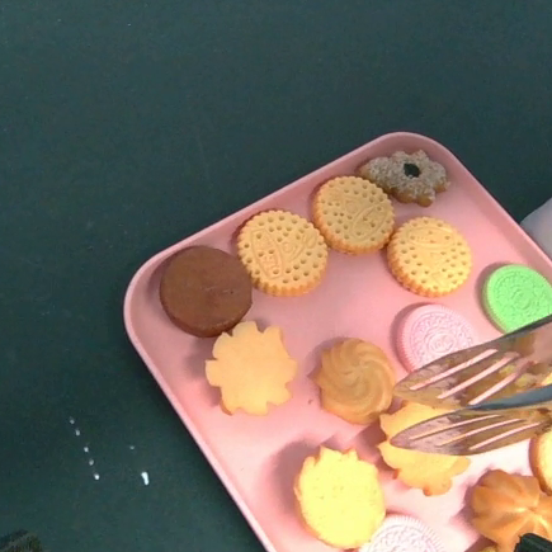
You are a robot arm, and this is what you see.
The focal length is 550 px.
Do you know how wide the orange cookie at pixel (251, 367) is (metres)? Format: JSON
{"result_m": 0.036}
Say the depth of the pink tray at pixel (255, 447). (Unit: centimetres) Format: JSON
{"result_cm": 25.0}
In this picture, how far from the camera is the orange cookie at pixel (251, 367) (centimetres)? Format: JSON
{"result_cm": 25.3}
